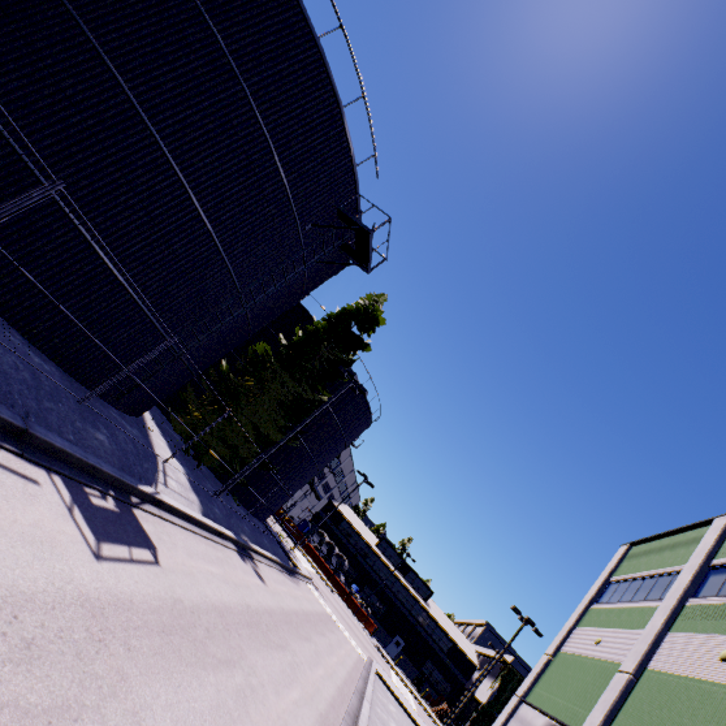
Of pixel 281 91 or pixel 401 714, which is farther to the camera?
pixel 401 714

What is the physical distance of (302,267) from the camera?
16.8 m

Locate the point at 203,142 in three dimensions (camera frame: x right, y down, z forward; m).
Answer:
(-4.74, -6.53, 12.08)

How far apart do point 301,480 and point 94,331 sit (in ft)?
77.7

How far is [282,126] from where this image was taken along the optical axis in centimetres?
1332

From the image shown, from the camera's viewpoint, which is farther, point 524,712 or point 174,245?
point 524,712

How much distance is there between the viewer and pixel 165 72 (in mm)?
11150

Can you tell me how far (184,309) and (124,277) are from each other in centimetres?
230

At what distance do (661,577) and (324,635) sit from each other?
1569cm

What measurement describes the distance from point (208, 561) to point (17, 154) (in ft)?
38.7

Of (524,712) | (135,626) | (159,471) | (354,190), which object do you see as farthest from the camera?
(524,712)

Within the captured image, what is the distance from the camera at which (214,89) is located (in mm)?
11866

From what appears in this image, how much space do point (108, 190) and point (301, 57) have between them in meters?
7.30

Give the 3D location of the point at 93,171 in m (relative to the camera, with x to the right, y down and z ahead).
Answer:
(-7.18, -5.09, 10.71)

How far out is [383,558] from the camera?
209 feet

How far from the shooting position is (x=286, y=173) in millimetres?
14061

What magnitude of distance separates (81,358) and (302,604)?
668 inches

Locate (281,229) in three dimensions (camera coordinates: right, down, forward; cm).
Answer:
(-301, -488, 1507)

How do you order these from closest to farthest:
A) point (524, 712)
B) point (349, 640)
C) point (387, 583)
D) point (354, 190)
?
point (354, 190), point (524, 712), point (349, 640), point (387, 583)

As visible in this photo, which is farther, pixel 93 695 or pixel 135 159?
pixel 135 159

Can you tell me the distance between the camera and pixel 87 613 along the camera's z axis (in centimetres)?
524

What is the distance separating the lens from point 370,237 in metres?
15.8

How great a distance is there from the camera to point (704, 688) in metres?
11.6
